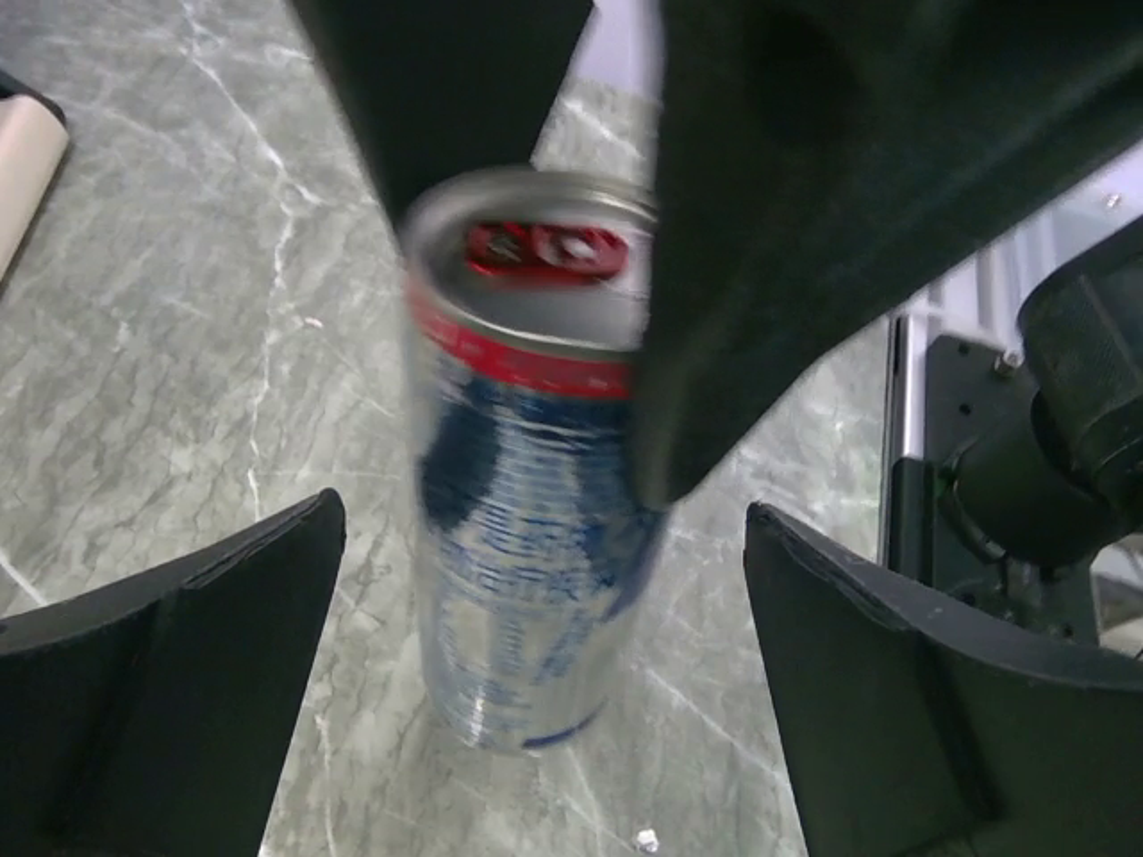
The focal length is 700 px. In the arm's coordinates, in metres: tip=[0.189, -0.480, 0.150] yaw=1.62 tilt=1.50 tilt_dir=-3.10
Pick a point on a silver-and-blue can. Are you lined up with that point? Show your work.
Silver-and-blue can: pixel (525, 286)
Spot straight below the gripper: (541, 516)
Gap right in the image ≈ -0.007 m
Gap up in the image ≈ 0.000 m
Image right, in the arm's axes = (cos(yaw), sin(yaw)) = (cos(1.62), sin(1.62)) = (-0.049, 0.999)
Image up, in the arm's axes = (-sin(yaw), cos(yaw)) = (-0.999, -0.049)
Move = gap right * image right + gap up * image up = -0.007 * (-0.049, 0.999) + 0.000 * (-0.999, -0.049) = (0.000, -0.007) m
Goal = tip + move = (0.189, -0.480) + (0.000, -0.007) = (0.189, -0.487) m
Distance to move = sqrt(0.000^2 + (-0.007)^2) = 0.007 m
Lined up (within 0.02 m)? 0.007 < 0.02, so yes
